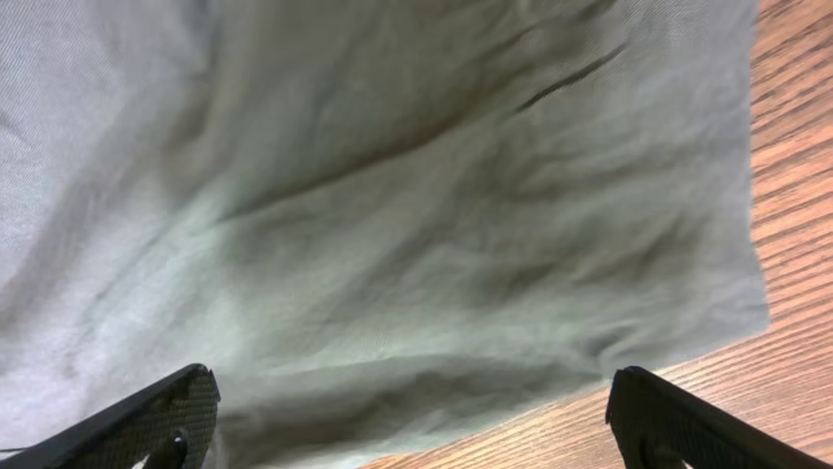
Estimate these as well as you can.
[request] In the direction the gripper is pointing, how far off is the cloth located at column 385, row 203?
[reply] 5.3 cm.
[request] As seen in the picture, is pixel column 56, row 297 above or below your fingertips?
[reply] Above.
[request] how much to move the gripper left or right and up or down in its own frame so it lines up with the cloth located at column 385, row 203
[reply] Left: 0.9 cm; up: 2.4 cm.
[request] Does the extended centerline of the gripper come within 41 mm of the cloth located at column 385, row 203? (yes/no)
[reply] Yes.
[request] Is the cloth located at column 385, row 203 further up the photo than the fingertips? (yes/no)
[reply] Yes.
